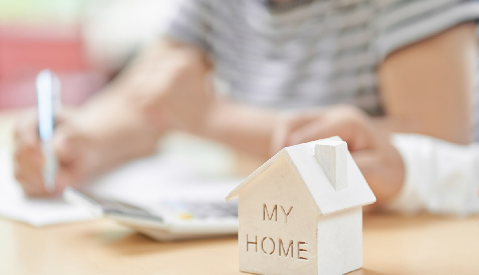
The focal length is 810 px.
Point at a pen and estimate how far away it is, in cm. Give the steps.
Position in the image: (48, 122)
Endpoints: (46, 69), (49, 191)
Size in the image = sqrt((49 - 46)**2 + (191 - 69)**2) = 122 px
Physical size ~ 13.4 cm
Distance = focal length * physical size / size in the image = 810 * 13.4 / 122 = 89.0 cm
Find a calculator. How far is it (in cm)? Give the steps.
Position in the image: (163, 215)
Endpoints: (64, 198), (237, 225)
Size in the image = sqrt((237 - 64)**2 + (225 - 198)**2) = 175 px
Physical size ~ 15.1 cm
Distance = focal length * physical size / size in the image = 810 * 15.1 / 175 = 69.9 cm
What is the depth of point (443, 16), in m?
0.88
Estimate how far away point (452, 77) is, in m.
0.87
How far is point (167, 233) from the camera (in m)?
0.69
